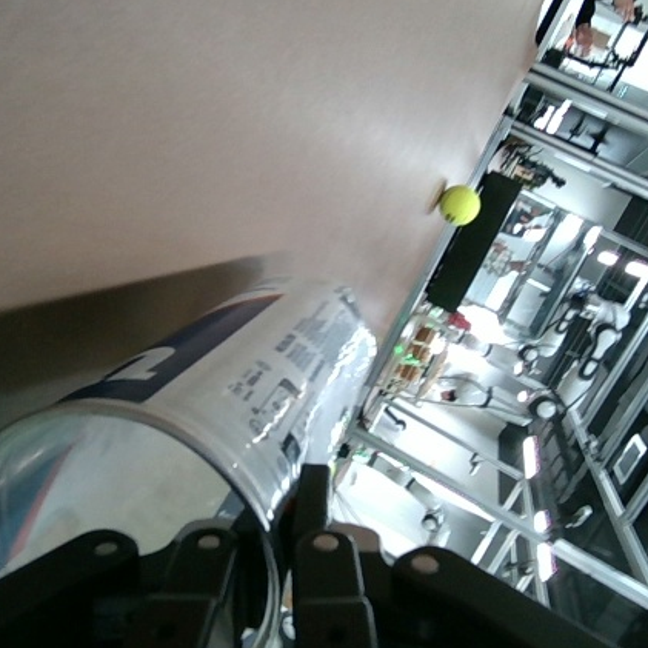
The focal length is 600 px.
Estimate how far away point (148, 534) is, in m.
0.180
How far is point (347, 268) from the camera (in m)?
0.536
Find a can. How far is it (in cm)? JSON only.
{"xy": [200, 430], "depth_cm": 12.6}
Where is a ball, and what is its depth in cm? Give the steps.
Pixel: (460, 202)
Edges: (445, 219), (473, 191)
Size in pixels = sqrt((473 - 445)**2 + (219 - 191)**2) = 40 px
Physical size ~ 6.7 cm
Depth = focal length * physical size / size in pixels = 600 * 6.7 / 40 = 100.5 cm
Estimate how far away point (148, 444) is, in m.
0.189
